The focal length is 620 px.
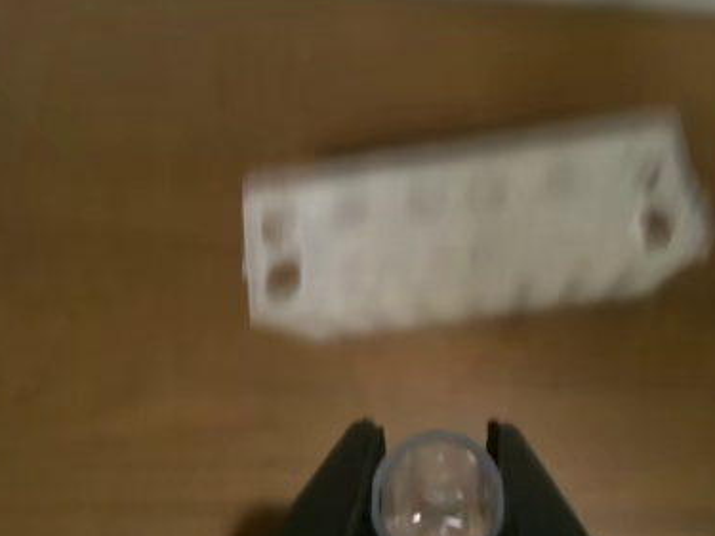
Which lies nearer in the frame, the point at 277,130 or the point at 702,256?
the point at 702,256

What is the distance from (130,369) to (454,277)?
0.633 feet

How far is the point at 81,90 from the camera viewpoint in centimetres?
43.8

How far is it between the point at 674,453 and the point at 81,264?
35.6 centimetres

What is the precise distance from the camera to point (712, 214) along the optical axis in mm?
324

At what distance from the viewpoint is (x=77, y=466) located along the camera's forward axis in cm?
36.6

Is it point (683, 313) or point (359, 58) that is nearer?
point (683, 313)

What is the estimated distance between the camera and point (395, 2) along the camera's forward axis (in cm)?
40.3

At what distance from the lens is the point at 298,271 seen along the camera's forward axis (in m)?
0.368

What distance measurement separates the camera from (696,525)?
28.7 cm

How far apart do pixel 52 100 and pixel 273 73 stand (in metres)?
0.152

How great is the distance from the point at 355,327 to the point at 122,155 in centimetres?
19.2

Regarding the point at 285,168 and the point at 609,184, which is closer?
the point at 609,184

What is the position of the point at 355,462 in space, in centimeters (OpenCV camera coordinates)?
(0.0, 2.7, 8.6)

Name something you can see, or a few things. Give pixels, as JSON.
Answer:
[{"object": "clear test tube", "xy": [437, 494]}]

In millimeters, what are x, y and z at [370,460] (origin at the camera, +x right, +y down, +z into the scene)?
(2, 28, 91)

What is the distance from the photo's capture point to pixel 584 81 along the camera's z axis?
0.360 metres

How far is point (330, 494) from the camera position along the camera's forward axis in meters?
0.077
